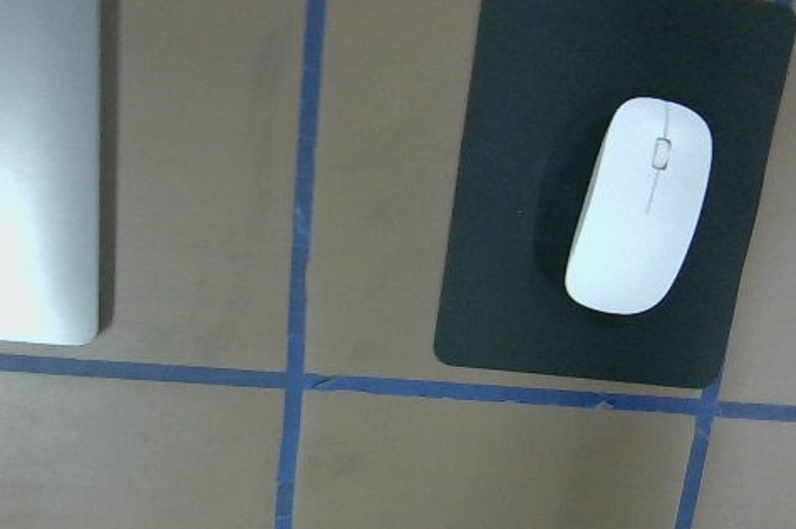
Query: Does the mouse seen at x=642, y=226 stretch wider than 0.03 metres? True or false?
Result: true
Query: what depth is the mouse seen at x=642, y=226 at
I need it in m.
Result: 0.397
